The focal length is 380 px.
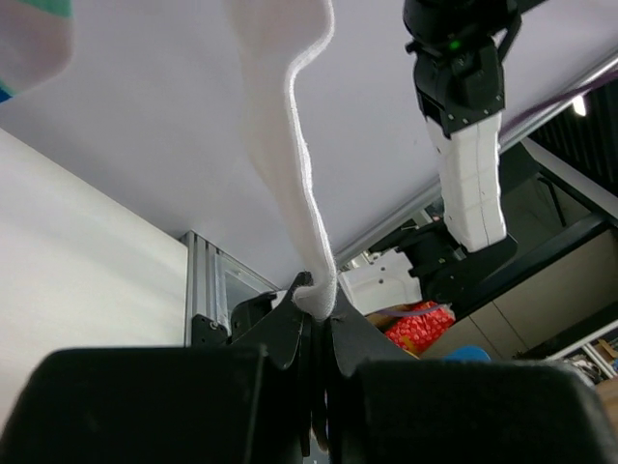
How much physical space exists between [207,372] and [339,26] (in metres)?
0.647

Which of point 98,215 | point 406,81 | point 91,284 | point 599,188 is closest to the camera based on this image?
point 91,284

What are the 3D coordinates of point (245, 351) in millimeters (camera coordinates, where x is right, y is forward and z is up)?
(-7, 38, -12)

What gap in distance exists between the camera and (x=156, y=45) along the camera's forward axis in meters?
0.552

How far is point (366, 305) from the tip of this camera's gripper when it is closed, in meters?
0.362

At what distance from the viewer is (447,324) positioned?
3.398 meters

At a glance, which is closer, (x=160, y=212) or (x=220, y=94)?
(x=220, y=94)

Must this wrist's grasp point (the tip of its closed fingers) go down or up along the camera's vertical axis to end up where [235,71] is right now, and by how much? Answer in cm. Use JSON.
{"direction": "up", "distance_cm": 27.5}

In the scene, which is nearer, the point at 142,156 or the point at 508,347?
the point at 142,156

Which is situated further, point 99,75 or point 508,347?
point 508,347

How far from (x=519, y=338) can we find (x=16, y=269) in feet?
13.225

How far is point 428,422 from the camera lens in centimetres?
3.0

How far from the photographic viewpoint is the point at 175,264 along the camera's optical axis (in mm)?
666

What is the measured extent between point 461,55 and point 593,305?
3.977 metres

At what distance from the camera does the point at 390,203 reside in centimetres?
83.9

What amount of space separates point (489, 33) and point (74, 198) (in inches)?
22.64

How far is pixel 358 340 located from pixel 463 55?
0.988ft

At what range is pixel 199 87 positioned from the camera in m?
0.601

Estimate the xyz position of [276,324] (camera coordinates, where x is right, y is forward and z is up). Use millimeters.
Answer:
(-9, 93, -23)

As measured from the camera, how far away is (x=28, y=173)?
1.697ft

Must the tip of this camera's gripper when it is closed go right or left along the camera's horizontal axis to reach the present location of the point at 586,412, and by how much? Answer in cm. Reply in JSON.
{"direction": "right", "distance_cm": 2.1}

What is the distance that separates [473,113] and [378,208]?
1.639 ft

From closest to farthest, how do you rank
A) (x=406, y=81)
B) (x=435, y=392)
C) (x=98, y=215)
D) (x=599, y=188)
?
(x=435, y=392) → (x=98, y=215) → (x=406, y=81) → (x=599, y=188)

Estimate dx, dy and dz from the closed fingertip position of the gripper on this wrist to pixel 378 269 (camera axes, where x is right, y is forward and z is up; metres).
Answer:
(0.085, 0.356, -0.030)

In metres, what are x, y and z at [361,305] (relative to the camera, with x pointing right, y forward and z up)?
(0.063, 0.496, -0.096)

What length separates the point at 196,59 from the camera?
575 millimetres

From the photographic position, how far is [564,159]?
3624 mm
